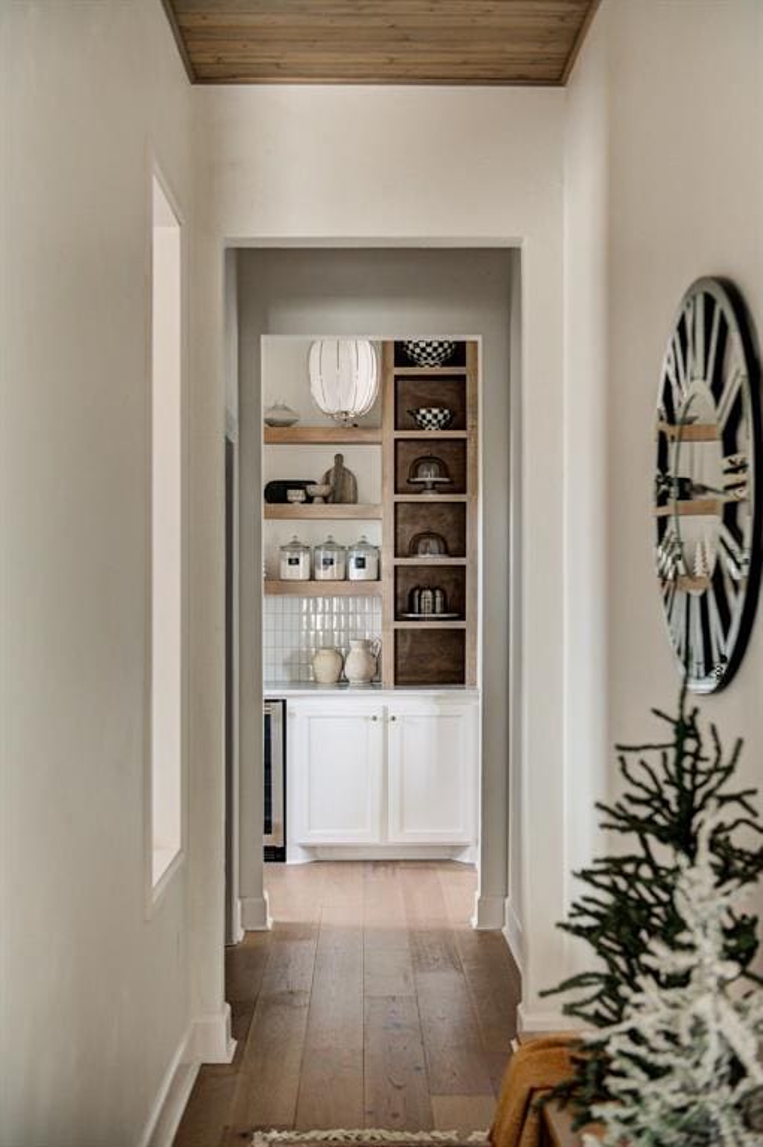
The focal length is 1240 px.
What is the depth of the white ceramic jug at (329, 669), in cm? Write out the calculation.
Endpoints: (327, 646), (327, 686)
Real size ~ 20.9 cm
Size in the image = 686 - 646 = 40 px
Distance = focal length * real size / size in the image = 1240 * 20.9 / 40 = 647.9 cm
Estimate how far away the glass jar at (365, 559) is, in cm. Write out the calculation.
Endpoints: (362, 536), (362, 582)
Real size ~ 24.8 cm
Size in the image = 582 - 536 = 46 px
Distance = focal length * real size / size in the image = 1240 * 24.8 / 46 = 668.5 cm
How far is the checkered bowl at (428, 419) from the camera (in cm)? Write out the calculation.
Endpoints: (409, 414), (453, 414)
Real size ~ 22.9 cm
Size in the image = 453 - 409 = 44 px
Distance = focal length * real size / size in the image = 1240 * 22.9 / 44 = 645.4 cm
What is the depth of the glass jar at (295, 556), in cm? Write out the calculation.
Endpoints: (295, 537), (295, 581)
Real size ~ 24.1 cm
Size in the image = 581 - 537 = 44 px
Distance = focal length * real size / size in the image = 1240 * 24.1 / 44 = 679.2 cm
